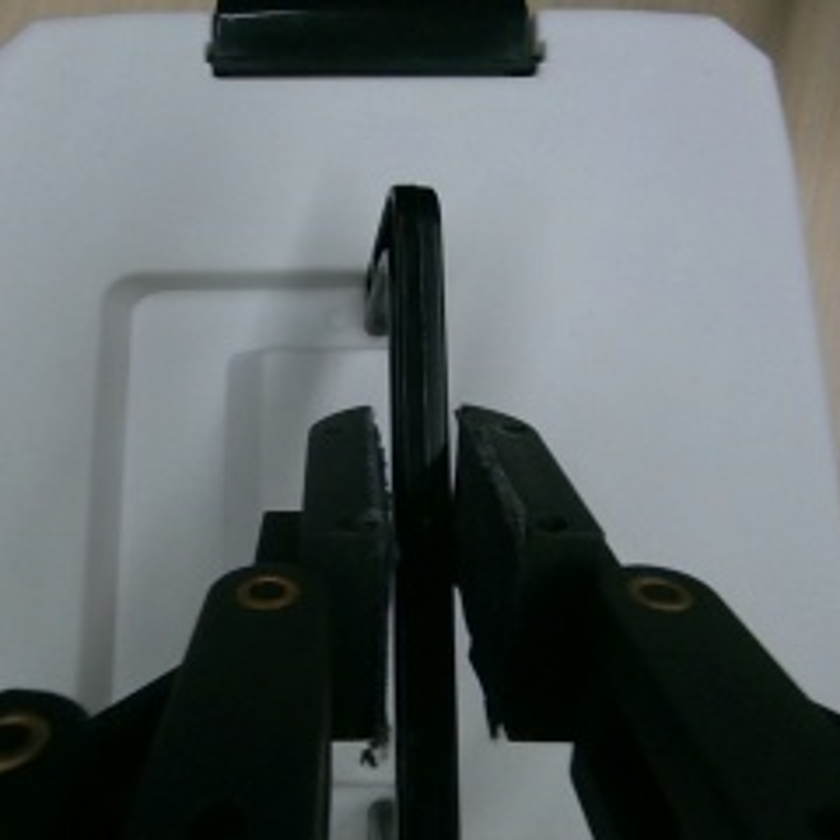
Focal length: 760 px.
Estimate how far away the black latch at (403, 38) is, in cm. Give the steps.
Physical size ≈ 6.2 cm
Opposite edges: (215, 38), (533, 38)
Size in the image = 533 − 215 = 318 px
Distance = focal length × physical size / size in the image = 760 × 6.2 / 318 = 14.8 cm
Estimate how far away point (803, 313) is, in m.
0.135
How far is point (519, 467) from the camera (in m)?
0.087
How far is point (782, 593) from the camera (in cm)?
11.8
